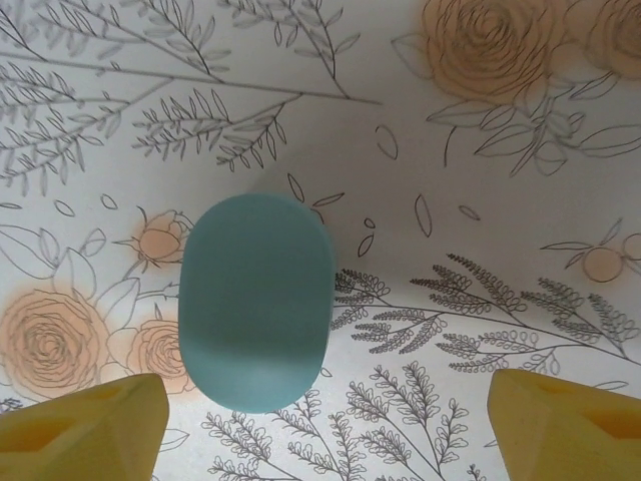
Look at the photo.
Measured in 3D, the distance from point (354, 148) to the teal oval plastic charging case at (257, 302) is 0.055 meters.
Looking through the camera, point (404, 126) is about 0.116 meters away.
The teal oval plastic charging case at (257, 302) is at a depth of 0.094 meters.
